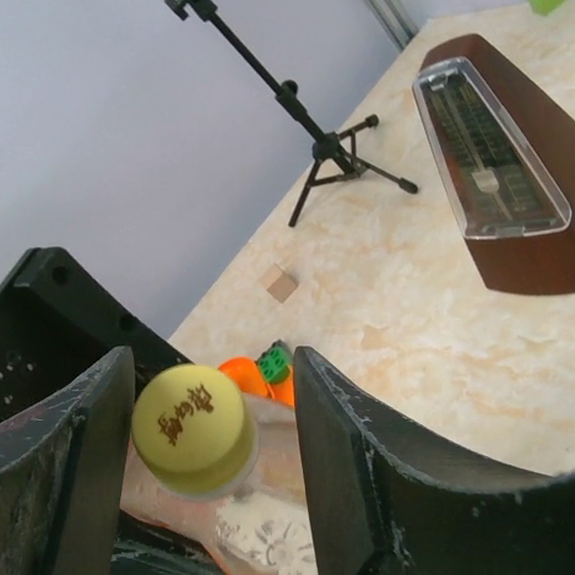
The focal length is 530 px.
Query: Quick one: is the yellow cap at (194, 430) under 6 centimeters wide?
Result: Yes
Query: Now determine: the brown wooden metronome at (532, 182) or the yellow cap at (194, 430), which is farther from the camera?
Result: The brown wooden metronome
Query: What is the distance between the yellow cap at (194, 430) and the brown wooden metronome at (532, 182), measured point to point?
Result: 0.331 meters
